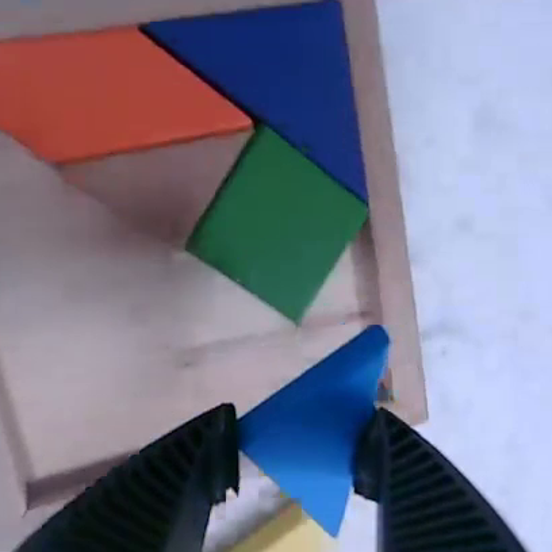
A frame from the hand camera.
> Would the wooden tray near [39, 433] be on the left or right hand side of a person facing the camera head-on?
right
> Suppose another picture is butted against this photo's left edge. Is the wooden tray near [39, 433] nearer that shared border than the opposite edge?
yes
